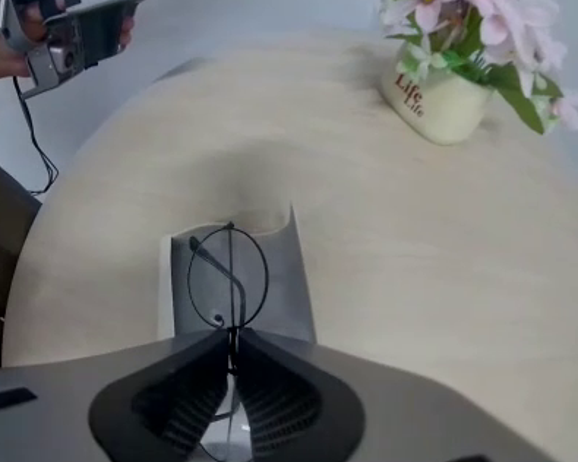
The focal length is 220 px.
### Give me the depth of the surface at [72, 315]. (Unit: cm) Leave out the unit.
12.9

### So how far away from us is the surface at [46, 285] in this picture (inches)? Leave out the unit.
5.3

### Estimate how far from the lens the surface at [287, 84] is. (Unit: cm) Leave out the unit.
25.7

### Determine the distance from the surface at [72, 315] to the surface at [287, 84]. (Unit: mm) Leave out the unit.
352

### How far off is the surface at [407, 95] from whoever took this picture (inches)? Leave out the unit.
8.8

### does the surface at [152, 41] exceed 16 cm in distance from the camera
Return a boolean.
True

